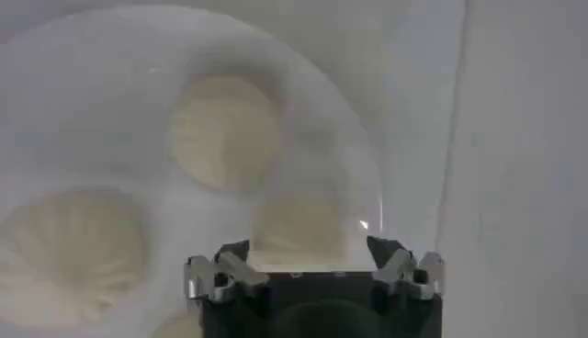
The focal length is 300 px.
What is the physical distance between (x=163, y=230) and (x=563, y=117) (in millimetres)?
519

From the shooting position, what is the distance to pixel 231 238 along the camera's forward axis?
23.4cm

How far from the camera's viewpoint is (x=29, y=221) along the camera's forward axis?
7.20 inches

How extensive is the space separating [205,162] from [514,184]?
1.234ft

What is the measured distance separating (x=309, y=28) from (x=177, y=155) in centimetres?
15.4

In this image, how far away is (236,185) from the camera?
9.18 inches

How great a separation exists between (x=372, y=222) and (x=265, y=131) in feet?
0.418

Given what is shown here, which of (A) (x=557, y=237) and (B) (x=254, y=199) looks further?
(A) (x=557, y=237)

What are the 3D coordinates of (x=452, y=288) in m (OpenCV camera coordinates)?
(0.177, 0.130, 0.335)

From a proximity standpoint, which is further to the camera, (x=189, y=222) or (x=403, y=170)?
(x=403, y=170)

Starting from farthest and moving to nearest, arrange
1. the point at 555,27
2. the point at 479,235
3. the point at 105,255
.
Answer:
the point at 555,27 > the point at 479,235 > the point at 105,255

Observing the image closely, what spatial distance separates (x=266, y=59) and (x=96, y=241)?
172mm

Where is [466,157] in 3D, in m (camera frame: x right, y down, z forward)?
(0.193, -0.018, 0.337)

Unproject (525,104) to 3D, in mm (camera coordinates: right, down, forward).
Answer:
(292, -88, 377)

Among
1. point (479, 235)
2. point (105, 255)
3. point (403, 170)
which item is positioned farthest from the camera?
point (479, 235)

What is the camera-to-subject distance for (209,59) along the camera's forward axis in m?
0.210

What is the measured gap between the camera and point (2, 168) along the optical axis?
0.174 metres

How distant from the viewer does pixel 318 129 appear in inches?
9.68

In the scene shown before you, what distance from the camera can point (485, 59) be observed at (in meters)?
0.345

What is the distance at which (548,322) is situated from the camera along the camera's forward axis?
1.351 feet

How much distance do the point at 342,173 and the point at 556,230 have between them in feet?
1.197

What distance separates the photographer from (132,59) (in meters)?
0.192

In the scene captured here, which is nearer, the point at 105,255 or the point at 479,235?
the point at 105,255
